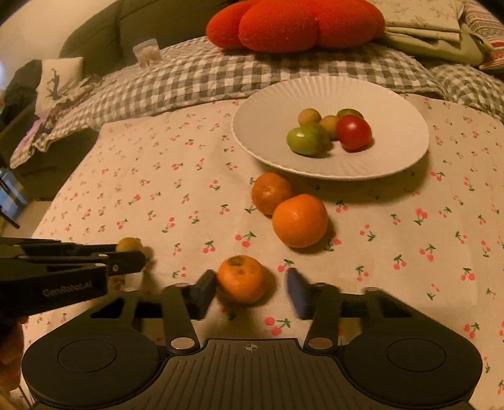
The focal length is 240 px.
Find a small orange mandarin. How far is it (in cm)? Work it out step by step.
Pixel: (242, 278)
Edge pixels: (216, 275), (268, 283)
Apparent size = sqrt((268 - 216)^2 + (283 - 275)^2) = 53 px
Real size: about 3.5 cm
Depth = focal length * real size / apparent size = 240 * 3.5 / 53 = 15.8 cm
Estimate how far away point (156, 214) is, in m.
0.236
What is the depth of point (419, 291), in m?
0.132
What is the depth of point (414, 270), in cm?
14.3
